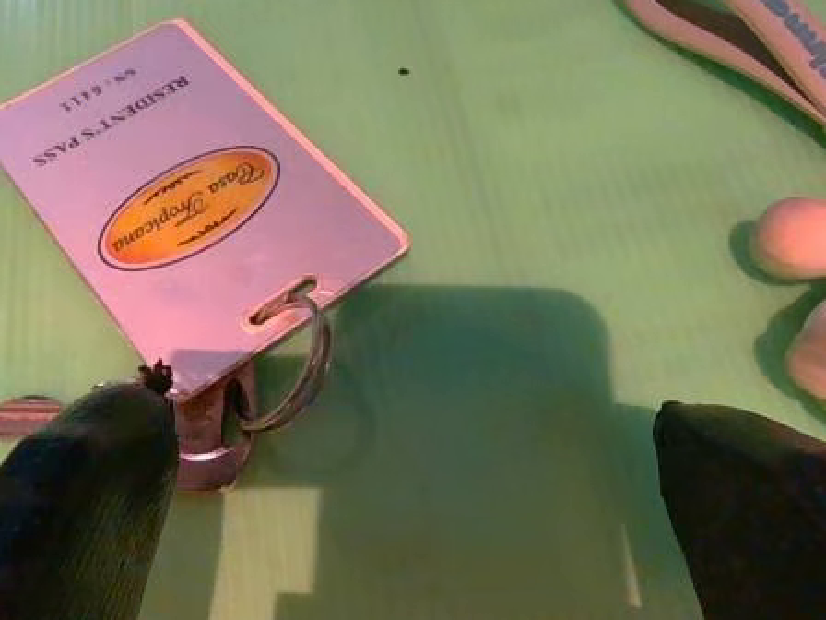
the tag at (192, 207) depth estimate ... 13.8 cm
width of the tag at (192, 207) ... 5.0 cm
